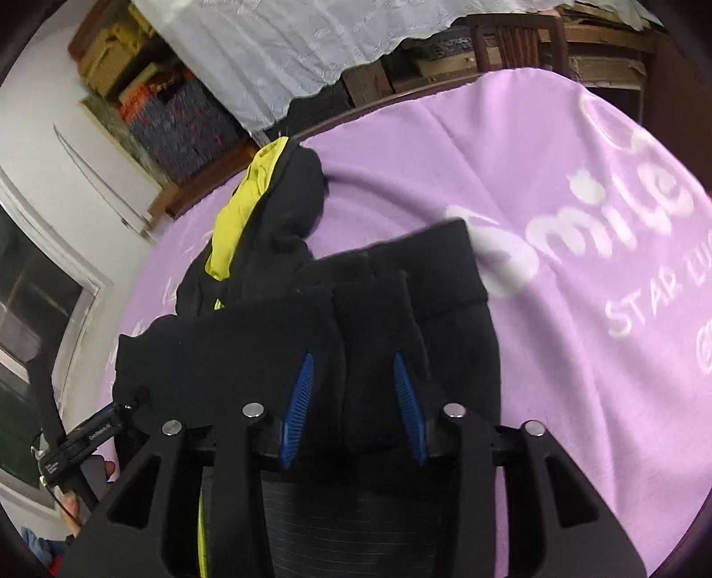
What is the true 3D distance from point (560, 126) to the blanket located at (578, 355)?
23.2 centimetres

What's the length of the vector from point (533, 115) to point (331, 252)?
26.0 centimetres

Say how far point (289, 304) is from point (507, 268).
12.7 centimetres

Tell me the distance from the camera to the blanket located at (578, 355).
9.3 centimetres

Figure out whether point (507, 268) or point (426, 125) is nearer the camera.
point (507, 268)

